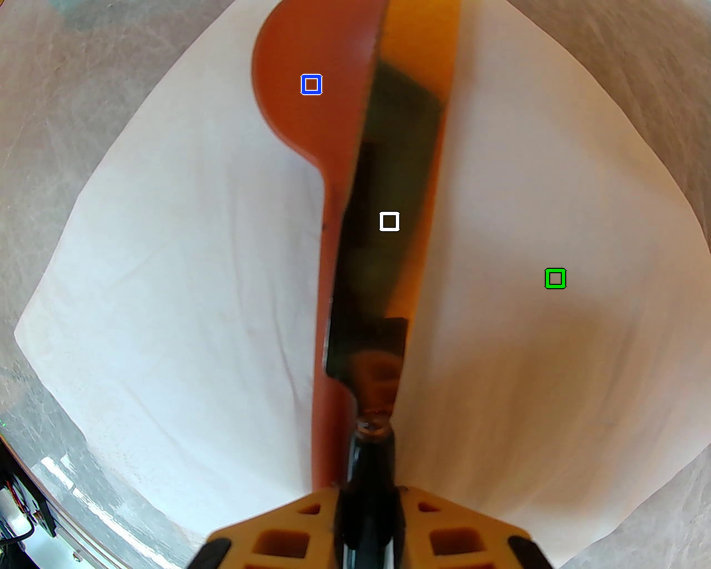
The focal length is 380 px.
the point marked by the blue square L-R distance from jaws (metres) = left: 0.012
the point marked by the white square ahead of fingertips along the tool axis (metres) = 0.010
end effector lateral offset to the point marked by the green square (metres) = right: 0.041
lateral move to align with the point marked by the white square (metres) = right: 0.003
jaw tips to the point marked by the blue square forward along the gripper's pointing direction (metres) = 0.021
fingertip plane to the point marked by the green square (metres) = 0.011
